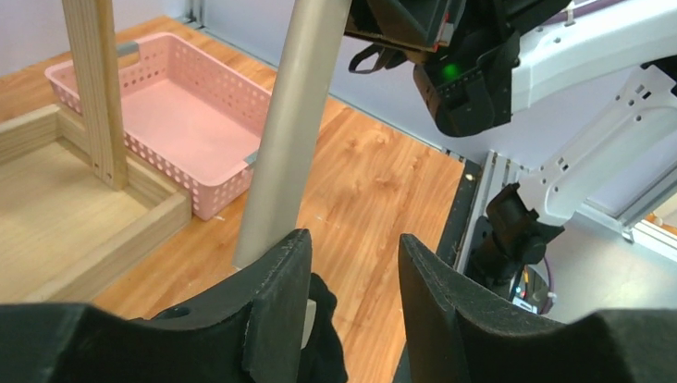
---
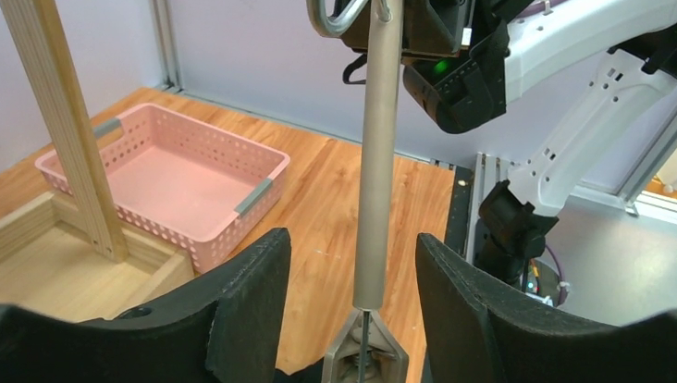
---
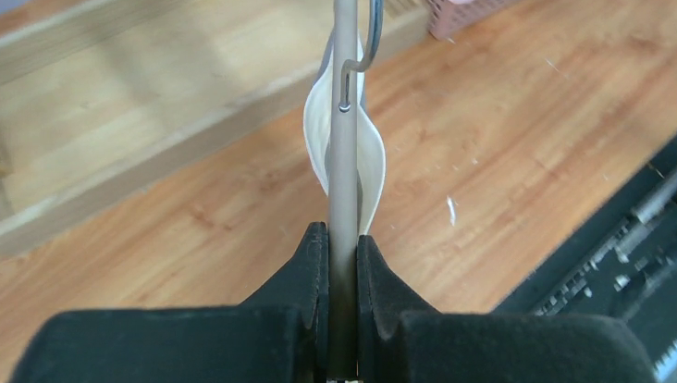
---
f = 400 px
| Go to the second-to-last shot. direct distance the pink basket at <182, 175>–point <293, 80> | 33.3 centimetres |
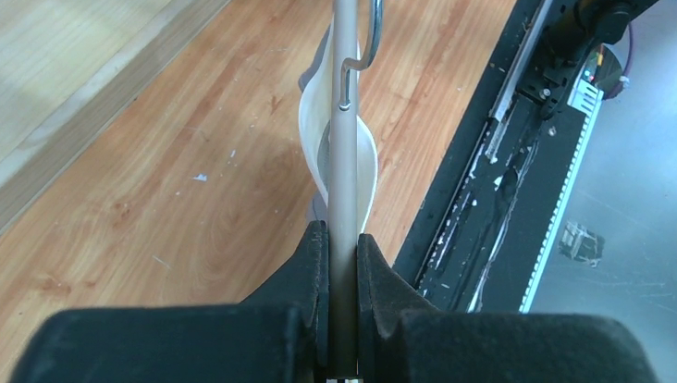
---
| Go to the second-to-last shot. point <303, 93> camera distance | 49.3 centimetres |
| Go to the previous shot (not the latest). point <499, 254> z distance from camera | 45.2 centimetres |
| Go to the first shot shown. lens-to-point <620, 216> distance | 76.1 centimetres |
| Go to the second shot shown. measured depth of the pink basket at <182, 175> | 68.1 centimetres |
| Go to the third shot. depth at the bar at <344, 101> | 15.1 centimetres |
